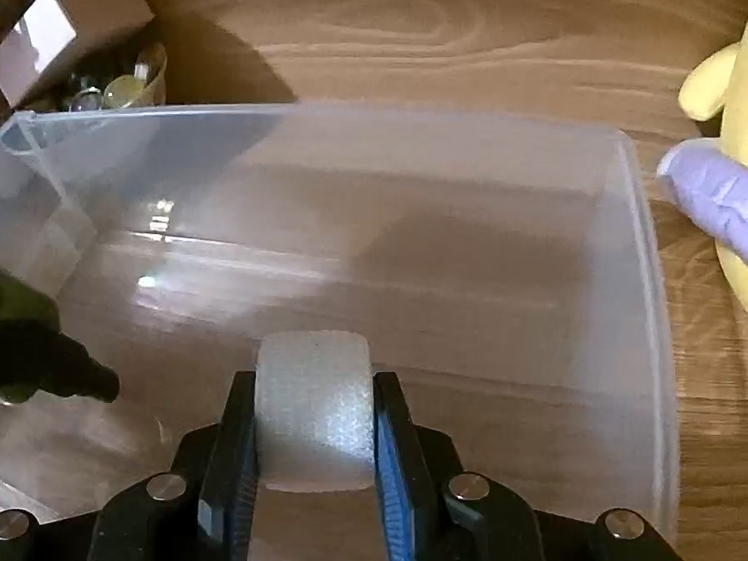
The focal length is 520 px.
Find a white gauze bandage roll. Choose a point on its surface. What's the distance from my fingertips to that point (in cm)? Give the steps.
Where the fingertips would meet: at (314, 404), depth ~ 12.9 cm
White gauze bandage roll: at (312, 380), depth ~ 10.7 cm
Ahead = object depth - fingertip depth = 10.7 - 12.9 = -2.2 cm
Right of the fingertips ~ -0.1 cm
Down from the fingertips ~ -1.2 cm
Distance = sqrt(ahead**2 + right**2 + down**2) = sqrt((-2.2)**2 + (-0.1)**2 + (-1.2)**2) = 2.5 cm
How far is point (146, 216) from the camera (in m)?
0.240
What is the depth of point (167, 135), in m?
0.193
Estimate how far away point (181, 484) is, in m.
0.079
